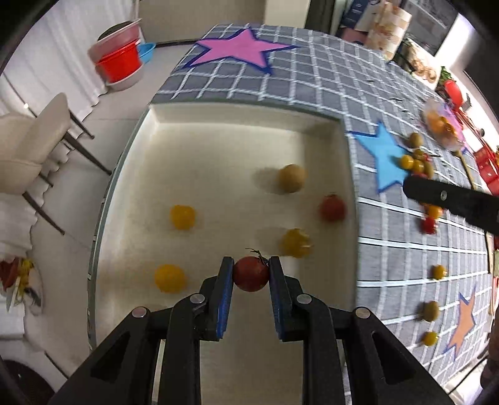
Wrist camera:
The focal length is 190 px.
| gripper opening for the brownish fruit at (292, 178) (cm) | 2.4 |
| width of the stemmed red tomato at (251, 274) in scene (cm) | 2.3 |
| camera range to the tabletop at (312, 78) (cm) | 24.0 |
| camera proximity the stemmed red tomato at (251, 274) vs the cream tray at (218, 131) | stemmed red tomato |
